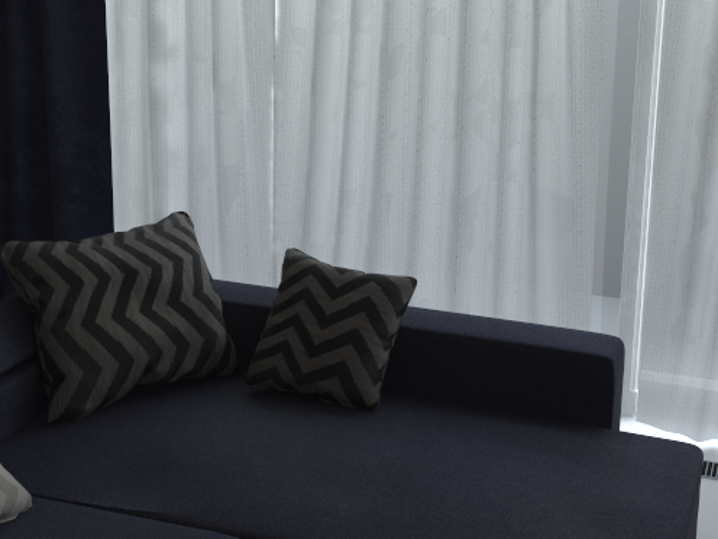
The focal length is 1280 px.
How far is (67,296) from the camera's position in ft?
11.5

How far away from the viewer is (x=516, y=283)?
167 inches

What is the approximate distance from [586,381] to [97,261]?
4.49 feet

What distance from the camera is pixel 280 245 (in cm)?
448

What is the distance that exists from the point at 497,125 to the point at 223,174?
98 cm

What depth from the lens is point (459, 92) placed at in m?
4.03

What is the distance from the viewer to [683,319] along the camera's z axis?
3948mm

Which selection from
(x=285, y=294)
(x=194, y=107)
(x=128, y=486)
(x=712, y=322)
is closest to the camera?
(x=128, y=486)

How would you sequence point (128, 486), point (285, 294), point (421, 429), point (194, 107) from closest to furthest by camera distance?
point (128, 486), point (421, 429), point (285, 294), point (194, 107)

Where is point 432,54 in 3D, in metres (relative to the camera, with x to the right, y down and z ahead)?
(0.23, -0.69, 4.07)

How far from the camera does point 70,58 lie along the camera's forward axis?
4470mm

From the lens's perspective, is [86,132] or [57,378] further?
[86,132]

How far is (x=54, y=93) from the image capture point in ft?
14.7

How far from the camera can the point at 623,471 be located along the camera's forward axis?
326 centimetres

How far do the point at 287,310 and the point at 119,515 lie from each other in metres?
0.80

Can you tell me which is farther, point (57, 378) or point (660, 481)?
point (57, 378)

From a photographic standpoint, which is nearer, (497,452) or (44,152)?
(497,452)

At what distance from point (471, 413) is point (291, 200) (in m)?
1.19

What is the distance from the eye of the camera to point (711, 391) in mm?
4012

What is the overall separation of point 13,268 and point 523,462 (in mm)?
1438

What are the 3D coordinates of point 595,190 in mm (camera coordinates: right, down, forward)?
(749, -247, 4009)

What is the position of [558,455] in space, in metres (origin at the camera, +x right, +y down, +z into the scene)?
(0.51, 0.47, 3.33)

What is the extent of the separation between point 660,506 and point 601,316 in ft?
3.97
